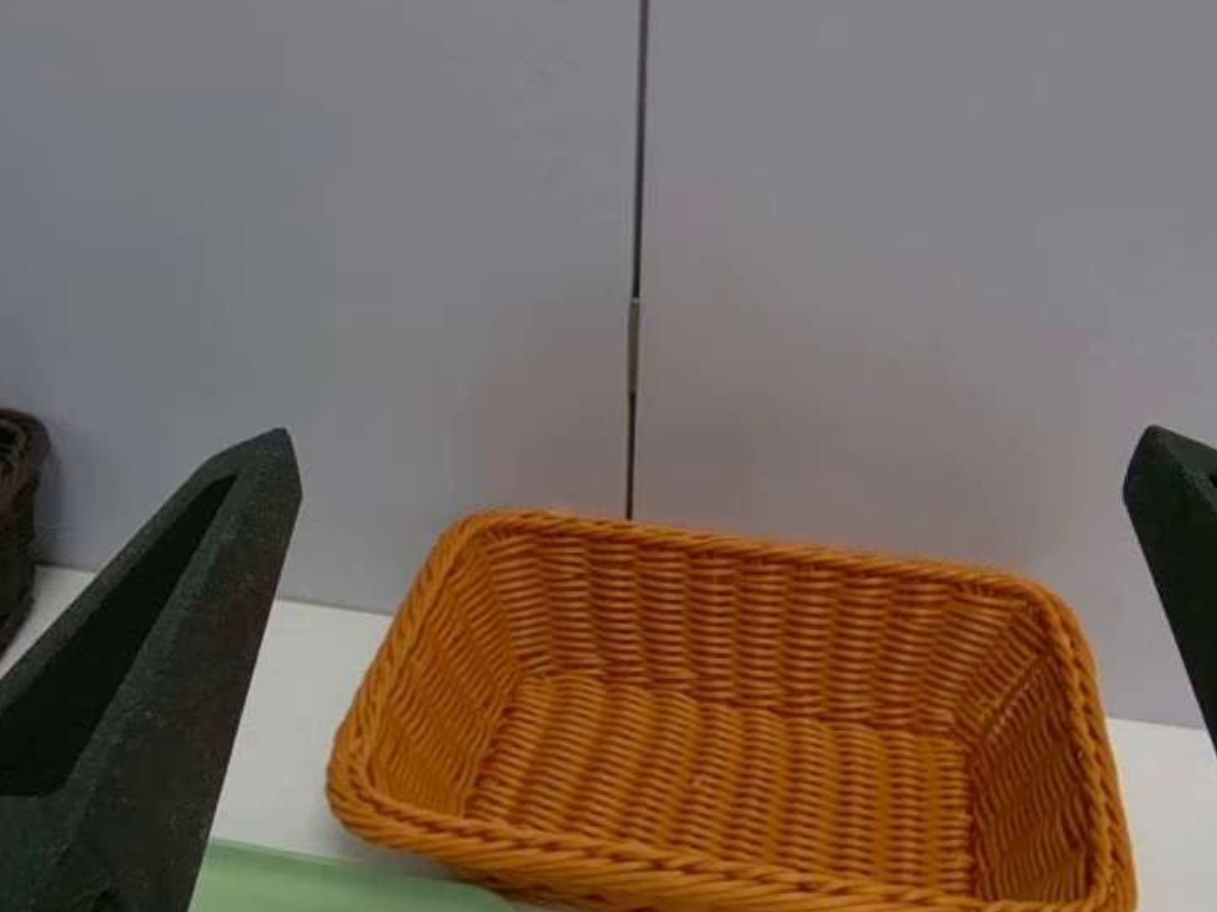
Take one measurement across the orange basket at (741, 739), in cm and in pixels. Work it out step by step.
Physical span ≈ 30.1 cm
Edges: (354, 696), (1119, 797)
Span in pixels = √((1119 − 354)² + (797 − 696)²) = 772 px
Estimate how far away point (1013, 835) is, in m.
0.454
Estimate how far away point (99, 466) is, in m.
0.586
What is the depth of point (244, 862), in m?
0.474
